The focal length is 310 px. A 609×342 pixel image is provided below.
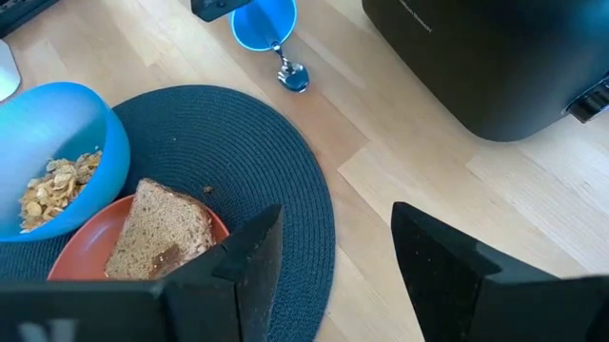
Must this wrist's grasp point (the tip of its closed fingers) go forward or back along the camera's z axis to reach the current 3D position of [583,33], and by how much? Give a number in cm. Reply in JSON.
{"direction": "forward", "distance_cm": 4.8}

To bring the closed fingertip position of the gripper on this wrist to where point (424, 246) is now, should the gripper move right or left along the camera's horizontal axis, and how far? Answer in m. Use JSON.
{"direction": "right", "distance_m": 0.021}

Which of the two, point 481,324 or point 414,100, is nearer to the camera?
point 481,324

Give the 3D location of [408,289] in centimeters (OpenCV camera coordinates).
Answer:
(3.1, 3.6, 9.1)

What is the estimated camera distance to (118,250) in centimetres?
29.6

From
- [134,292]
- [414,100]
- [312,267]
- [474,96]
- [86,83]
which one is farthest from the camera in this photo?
[86,83]

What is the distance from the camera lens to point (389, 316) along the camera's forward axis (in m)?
0.259

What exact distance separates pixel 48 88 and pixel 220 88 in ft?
0.601

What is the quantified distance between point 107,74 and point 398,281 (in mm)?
452

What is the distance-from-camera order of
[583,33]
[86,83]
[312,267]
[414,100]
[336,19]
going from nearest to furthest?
[583,33]
[312,267]
[414,100]
[336,19]
[86,83]

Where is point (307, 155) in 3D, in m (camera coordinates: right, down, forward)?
(0.005, -0.015, 0.324)

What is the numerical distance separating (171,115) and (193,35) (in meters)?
0.127

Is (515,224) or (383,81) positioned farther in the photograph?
(383,81)

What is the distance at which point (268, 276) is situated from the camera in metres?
0.082

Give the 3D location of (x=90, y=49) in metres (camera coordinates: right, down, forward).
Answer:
(-0.313, -0.177, 0.451)

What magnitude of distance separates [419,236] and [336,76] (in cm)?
29.9

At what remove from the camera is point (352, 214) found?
11.63 inches

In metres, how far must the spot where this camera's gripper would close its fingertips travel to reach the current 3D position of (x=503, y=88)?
0.182

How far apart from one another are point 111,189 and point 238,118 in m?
0.150

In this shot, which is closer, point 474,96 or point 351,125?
point 474,96

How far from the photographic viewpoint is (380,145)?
0.315 metres

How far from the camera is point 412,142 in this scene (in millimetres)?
310

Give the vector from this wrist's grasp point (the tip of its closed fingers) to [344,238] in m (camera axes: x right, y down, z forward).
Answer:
(0.028, 0.046, 0.180)

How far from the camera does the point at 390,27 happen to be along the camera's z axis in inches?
12.43

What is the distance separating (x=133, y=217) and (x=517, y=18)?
1.094 ft

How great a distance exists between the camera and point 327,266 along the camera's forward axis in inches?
11.03

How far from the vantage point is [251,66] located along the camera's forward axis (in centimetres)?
38.3
